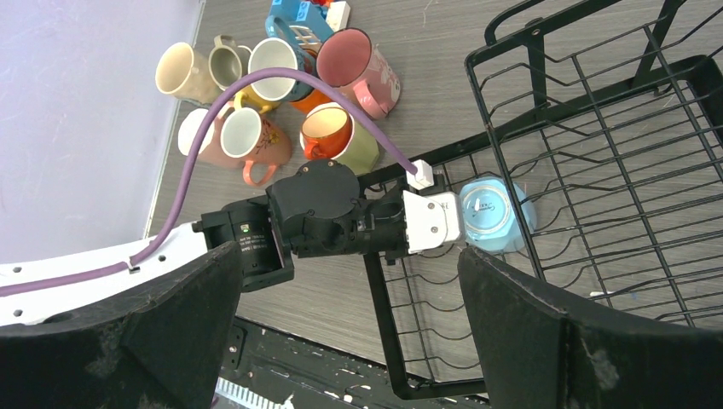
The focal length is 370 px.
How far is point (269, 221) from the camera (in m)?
0.353
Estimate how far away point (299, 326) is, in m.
0.582
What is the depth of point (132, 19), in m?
0.786
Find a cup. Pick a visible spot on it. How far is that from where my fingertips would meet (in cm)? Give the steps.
Where the fingertips would meet: pixel (349, 254), depth: about 14.9 cm
Cup: pixel (352, 66), depth: about 48.4 cm
Forward = object depth - fingertip depth = 48.4 - 14.9 = 33.5 cm
Right of the fingertips: about -0.3 cm
Down from the fingertips: about -20.6 cm
Total distance = sqrt(forward^2 + right^2 + down^2) = sqrt(33.5^2 + (-0.3)^2 + (-20.6)^2) = 39.3 cm
